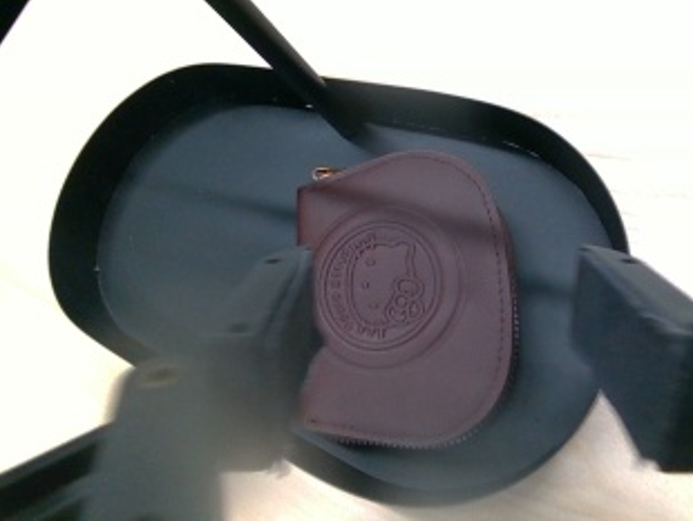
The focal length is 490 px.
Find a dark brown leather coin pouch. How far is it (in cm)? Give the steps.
Position in the image: (410, 296)
Endpoints: (405, 153), (409, 448)
Span in the image = √((409 - 405)² + (448 - 153)²) = 295 px
Actual span ≈ 10.7 cm
Distance from the camera = focal length × actual span / span in the image = 490 × 10.7 / 295 = 17.8 cm
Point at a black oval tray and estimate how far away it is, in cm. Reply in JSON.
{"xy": [97, 229], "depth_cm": 28.6}
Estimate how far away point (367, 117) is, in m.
0.23
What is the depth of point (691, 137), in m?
0.18
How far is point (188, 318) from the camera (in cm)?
24.3
